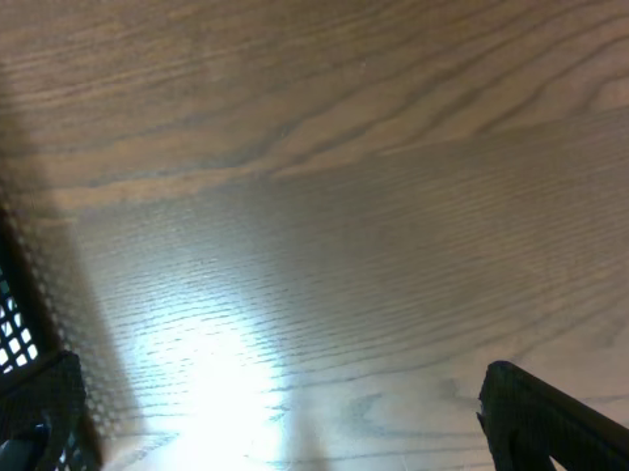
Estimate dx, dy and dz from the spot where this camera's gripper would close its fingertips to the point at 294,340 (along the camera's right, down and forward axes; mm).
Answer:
(-7, 45, 225)

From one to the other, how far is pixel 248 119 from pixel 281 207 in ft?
0.21

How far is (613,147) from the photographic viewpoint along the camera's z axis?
311mm

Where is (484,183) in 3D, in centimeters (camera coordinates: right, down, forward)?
(11.8, -3.6, 30.8)

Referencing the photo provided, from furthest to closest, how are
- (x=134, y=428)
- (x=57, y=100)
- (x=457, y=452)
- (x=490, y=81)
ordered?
1. (x=457, y=452)
2. (x=134, y=428)
3. (x=490, y=81)
4. (x=57, y=100)

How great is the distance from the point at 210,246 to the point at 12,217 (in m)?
0.14

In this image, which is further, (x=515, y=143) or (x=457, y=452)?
(x=457, y=452)

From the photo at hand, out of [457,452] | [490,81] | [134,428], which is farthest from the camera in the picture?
[457,452]

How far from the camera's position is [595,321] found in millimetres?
339

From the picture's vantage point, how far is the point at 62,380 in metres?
0.09

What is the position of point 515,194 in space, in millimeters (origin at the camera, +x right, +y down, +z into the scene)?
(141, -29, 312)

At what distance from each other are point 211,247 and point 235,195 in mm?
41

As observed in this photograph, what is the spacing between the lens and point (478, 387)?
34.2 cm

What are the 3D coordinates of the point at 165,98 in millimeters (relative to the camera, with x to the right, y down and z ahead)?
(-99, -91, 275)

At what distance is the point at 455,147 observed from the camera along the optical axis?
300mm

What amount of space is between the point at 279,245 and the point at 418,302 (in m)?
0.11

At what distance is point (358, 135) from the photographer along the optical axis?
292mm

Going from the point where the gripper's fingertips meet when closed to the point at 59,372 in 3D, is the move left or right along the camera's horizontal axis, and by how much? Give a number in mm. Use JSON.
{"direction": "left", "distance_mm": 46}

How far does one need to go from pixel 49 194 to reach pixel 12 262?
56 millimetres

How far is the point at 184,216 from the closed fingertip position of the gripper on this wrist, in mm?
220

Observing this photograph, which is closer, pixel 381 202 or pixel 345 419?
pixel 381 202

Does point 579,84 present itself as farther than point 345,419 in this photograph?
No

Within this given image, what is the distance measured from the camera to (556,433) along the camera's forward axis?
0.244 feet

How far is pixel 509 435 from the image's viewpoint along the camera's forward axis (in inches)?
3.46

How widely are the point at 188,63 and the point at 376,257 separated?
0.608 ft

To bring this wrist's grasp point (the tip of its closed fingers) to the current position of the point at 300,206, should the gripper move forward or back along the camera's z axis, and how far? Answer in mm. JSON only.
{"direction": "forward", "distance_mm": 204}

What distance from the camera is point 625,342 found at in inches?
13.57
